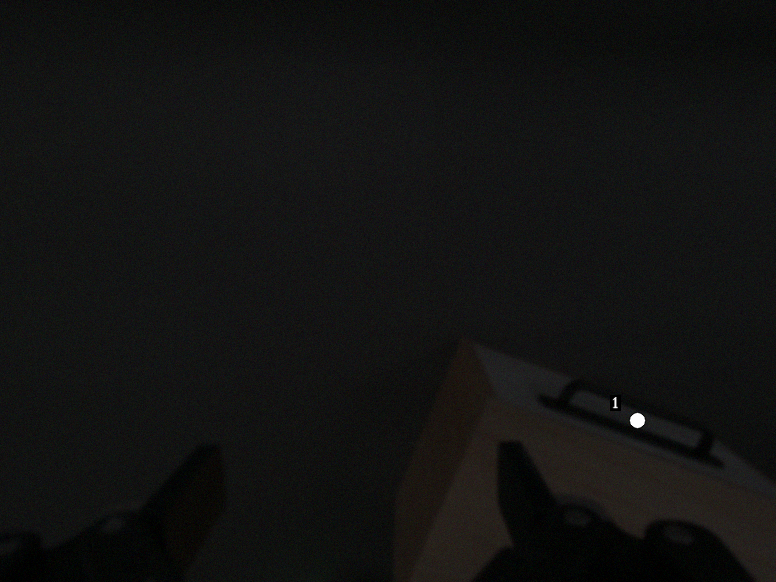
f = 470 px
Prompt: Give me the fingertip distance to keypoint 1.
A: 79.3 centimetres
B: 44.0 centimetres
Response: B: 44.0 centimetres

